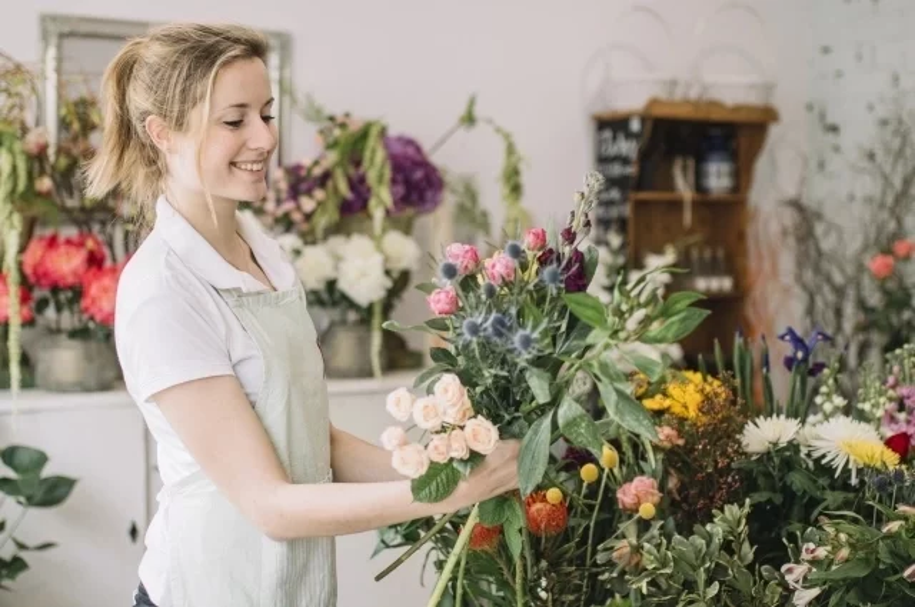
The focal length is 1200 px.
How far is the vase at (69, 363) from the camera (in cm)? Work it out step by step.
Edges: (32, 363), (117, 363)
Real size ≈ 22.9 cm
Size in pixels = 117 - 32 = 85 px
Depth = focal length × real size / size in pixels = 1200 × 22.9 / 85 = 323.3 cm
